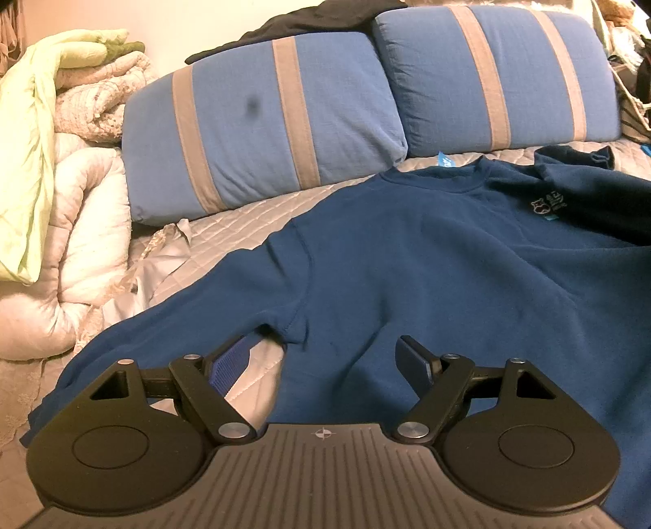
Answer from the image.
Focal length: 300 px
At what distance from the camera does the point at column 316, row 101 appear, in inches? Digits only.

19.5

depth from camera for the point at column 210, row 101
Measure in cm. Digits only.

49.1

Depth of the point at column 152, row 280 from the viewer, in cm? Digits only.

43.9

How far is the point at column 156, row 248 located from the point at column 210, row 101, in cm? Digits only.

29.8

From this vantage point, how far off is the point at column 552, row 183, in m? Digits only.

0.333

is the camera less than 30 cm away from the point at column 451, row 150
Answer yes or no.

no

